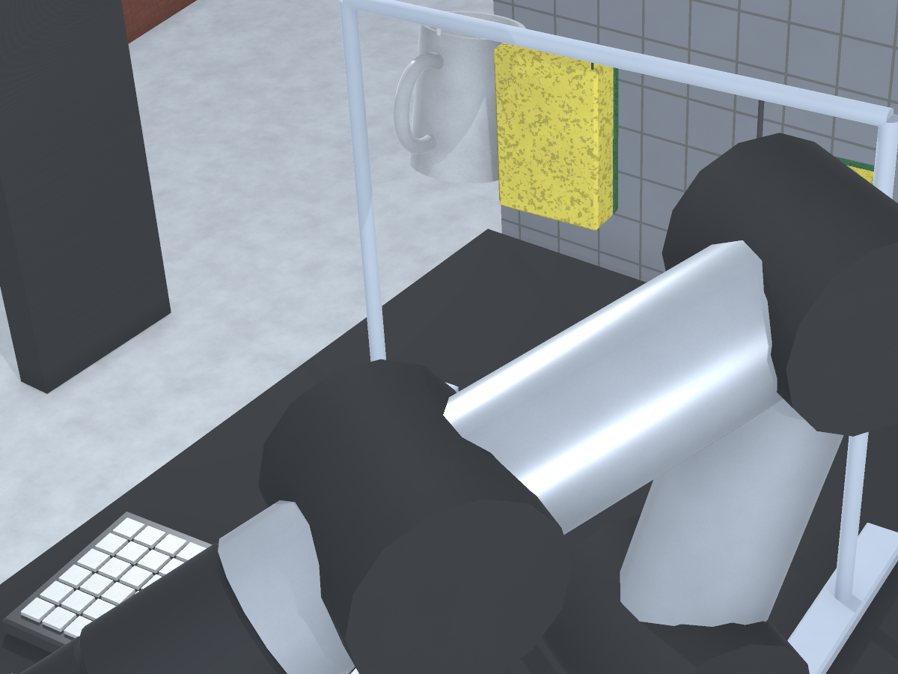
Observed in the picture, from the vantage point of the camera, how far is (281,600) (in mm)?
708

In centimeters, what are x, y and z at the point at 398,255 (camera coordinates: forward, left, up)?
(329.5, 9.3, 14.9)

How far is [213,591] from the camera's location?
2.348ft

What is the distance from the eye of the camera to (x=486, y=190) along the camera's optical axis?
11.421 feet

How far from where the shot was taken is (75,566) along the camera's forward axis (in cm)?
123.9

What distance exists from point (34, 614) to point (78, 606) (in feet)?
0.098

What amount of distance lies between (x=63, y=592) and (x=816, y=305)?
0.661m

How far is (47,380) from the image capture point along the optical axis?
296.7 cm

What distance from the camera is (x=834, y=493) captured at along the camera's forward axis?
1291 millimetres

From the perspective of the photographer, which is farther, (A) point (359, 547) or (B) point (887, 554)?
(B) point (887, 554)

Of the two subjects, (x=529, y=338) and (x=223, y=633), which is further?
(x=529, y=338)

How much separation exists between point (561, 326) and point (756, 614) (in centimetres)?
66.0

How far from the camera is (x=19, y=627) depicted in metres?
1.197

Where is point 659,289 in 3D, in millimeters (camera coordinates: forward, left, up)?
(763, -89, 20)

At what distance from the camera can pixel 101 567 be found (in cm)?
124.1

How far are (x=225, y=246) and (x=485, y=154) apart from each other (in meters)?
2.233

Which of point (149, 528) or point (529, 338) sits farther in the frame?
point (529, 338)
